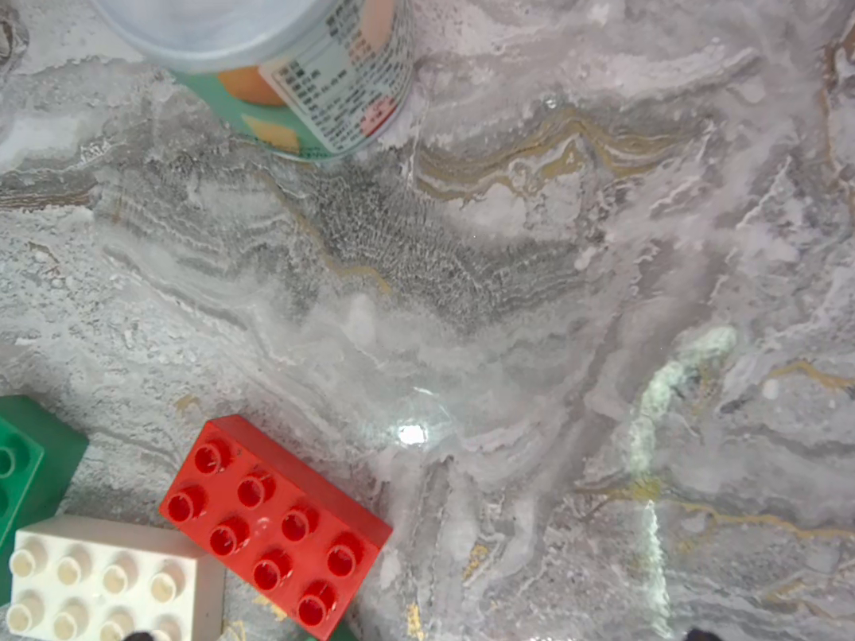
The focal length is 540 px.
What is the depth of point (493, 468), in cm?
16.7
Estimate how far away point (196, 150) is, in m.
0.183
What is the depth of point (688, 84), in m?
0.158
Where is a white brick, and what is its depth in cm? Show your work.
Position in the image: (76, 556)
Endpoints: (11, 565), (221, 607)
Apparent size = sqrt((221 - 11)^2 + (607 - 565)^2) = 214 px
Physical size ≈ 6.6 cm
Depth = focal length * physical size / apparent size = 540 * 6.6 / 214 = 16.7 cm
